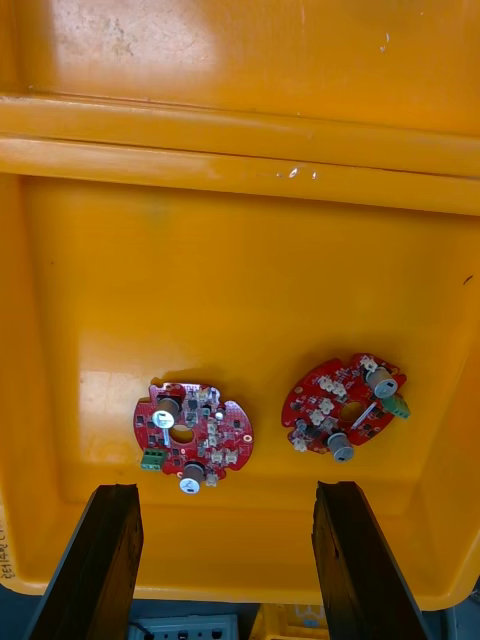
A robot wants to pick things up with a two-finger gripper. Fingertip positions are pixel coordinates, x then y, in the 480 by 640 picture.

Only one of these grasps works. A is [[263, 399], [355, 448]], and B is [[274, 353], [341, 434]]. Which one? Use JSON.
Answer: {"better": "A", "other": "finger_hits_object"}

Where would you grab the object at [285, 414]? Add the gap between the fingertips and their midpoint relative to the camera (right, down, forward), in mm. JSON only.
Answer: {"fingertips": [[267, 393], [366, 436]], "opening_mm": 88, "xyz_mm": [65, 78, 290]}

